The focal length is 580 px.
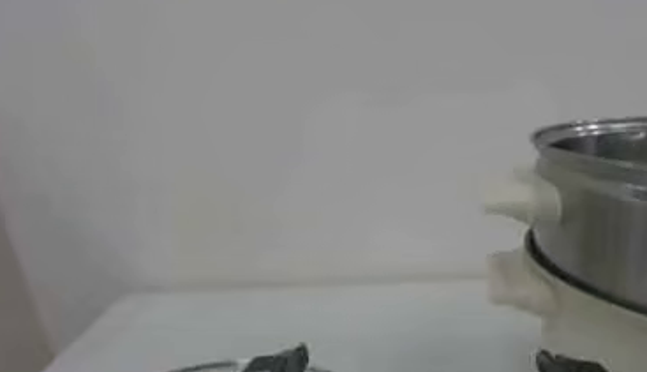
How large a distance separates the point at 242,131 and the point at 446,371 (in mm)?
367

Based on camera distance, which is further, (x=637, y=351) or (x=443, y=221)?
(x=443, y=221)

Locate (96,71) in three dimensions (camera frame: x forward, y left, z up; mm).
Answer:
(709, 255, 129)

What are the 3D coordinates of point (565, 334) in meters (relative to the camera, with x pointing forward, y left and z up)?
(0.327, -0.145, -0.088)

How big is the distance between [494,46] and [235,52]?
296 millimetres

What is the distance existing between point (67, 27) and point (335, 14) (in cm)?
30.0

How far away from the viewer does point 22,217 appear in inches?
30.17

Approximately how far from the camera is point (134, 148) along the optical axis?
2.391ft

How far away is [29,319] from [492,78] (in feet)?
2.19

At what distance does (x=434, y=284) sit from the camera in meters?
0.70

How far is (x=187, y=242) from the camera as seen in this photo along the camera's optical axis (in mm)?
754

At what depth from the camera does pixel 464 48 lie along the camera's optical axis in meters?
0.66

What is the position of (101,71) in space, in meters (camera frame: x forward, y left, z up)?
(0.708, 0.249, 0.129)

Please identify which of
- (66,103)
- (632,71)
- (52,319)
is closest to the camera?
(632,71)

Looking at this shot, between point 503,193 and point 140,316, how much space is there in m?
0.50

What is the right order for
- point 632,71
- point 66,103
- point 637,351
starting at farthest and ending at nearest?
point 66,103 > point 632,71 > point 637,351

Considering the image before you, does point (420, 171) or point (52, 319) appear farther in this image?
point (52, 319)

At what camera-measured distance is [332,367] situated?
544mm

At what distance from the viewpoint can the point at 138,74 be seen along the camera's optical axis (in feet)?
2.31

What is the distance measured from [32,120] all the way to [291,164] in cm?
30.5

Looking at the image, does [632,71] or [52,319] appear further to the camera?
[52,319]

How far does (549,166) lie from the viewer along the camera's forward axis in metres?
0.34

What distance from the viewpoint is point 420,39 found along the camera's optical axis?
0.66 meters
